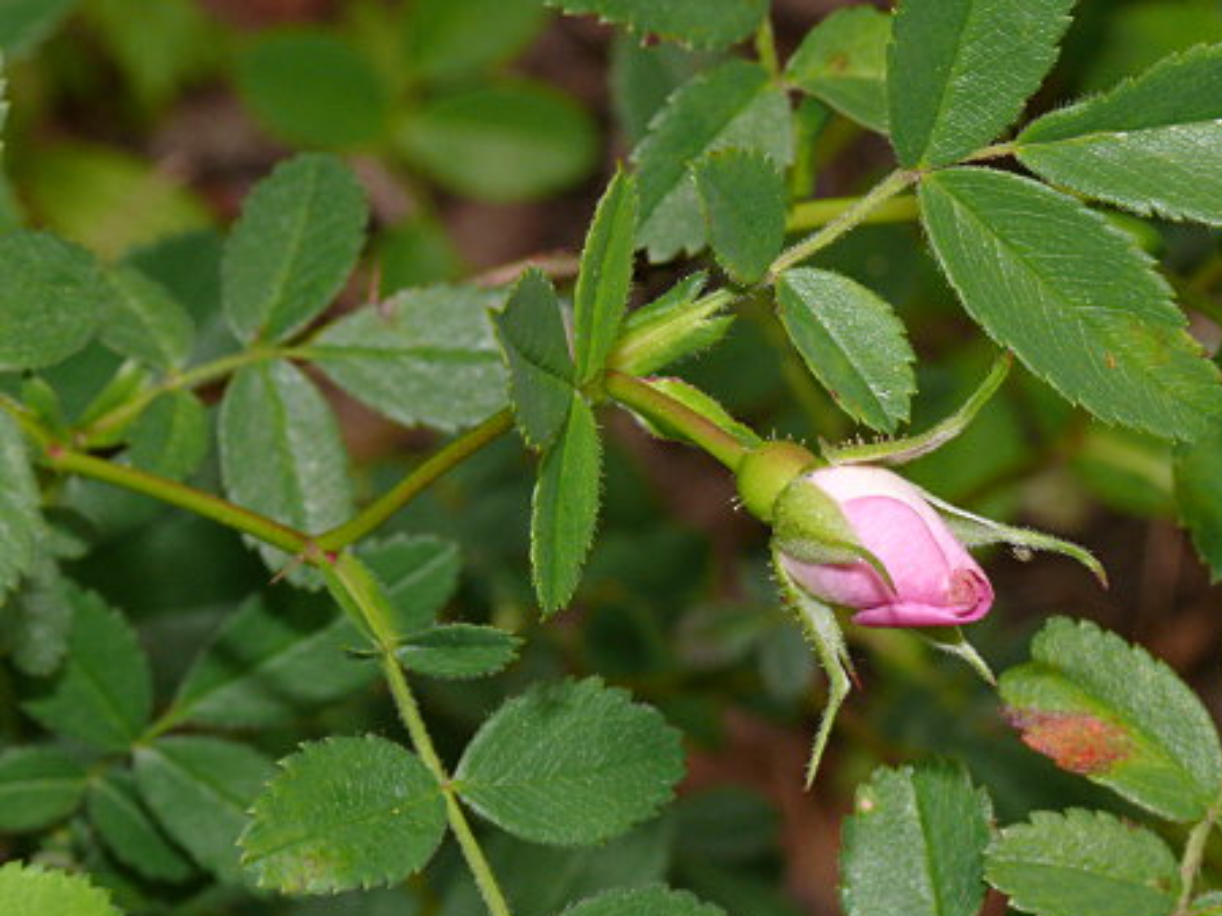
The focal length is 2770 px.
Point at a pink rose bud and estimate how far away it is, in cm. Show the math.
Position in the image: (900, 551)
Edges: (808, 478), (974, 621)
Size in the image = √((974 - 808)² + (621 - 478)²) = 219 px
True size ≈ 1.5 cm
Distance = focal length · true size / size in the image = 2770 · 1.5 / 219 = 19.0 cm
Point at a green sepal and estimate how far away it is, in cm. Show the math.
Position in the image: (822, 651)
Edges: (776, 546), (811, 784)
Size in the image = √((811 - 776)² + (784 - 546)²) = 241 px
True size ≈ 1.7 cm
Distance = focal length · true size / size in the image = 2770 · 1.7 / 241 = 19.5 cm
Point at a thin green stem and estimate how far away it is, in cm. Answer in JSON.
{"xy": [429, 754], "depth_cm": 22.1}
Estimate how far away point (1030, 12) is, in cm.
21.2
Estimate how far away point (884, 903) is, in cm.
22.2
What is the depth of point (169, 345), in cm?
25.4
